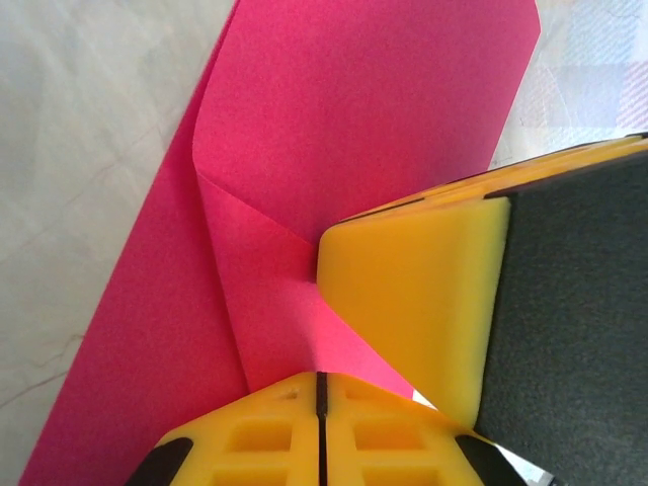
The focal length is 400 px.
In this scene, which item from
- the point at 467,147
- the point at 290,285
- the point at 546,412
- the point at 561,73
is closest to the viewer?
the point at 546,412

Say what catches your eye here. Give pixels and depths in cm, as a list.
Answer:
- sheet (344,112): 8.2 cm

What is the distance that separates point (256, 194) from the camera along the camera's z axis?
70 millimetres

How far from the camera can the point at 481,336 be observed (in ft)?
0.185

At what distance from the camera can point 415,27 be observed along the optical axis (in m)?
0.092

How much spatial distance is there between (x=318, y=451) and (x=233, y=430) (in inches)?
0.62

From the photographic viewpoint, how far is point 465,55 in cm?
10.9

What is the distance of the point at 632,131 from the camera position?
0.289m

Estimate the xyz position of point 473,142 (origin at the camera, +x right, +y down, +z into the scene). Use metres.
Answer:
(0.047, -0.031, 0.121)

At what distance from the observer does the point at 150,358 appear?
63 mm

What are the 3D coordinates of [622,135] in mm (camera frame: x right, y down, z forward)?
(209, -75, 271)

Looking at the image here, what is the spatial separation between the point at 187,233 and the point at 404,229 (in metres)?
0.034

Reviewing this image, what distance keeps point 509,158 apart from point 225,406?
130 millimetres

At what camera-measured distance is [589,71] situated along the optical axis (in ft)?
0.625

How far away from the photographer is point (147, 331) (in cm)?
6.1

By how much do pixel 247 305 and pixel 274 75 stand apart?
4.1 cm

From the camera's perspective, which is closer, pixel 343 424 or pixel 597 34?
pixel 343 424

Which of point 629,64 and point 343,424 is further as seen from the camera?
point 629,64
